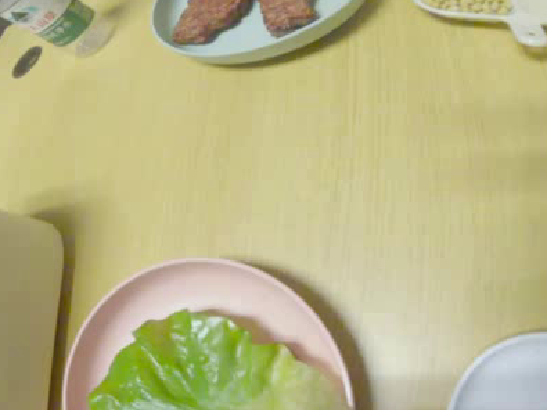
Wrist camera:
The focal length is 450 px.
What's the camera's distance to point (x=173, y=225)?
about 0.328m
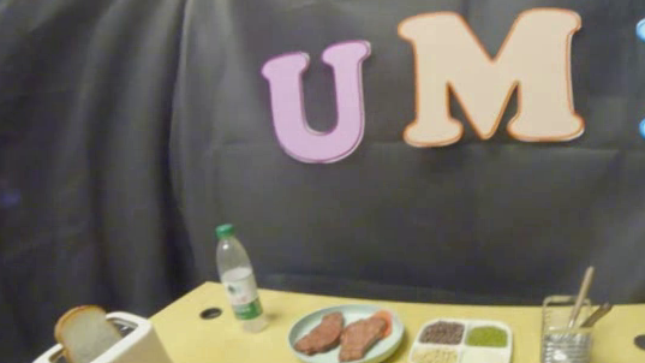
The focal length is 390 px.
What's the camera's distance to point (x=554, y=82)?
about 0.622m
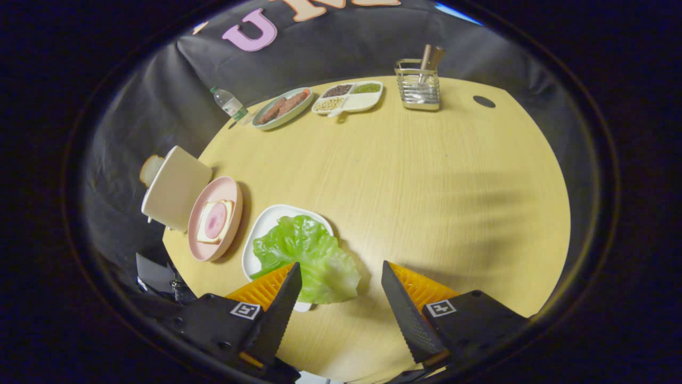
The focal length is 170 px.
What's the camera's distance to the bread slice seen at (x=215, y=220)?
about 0.282m
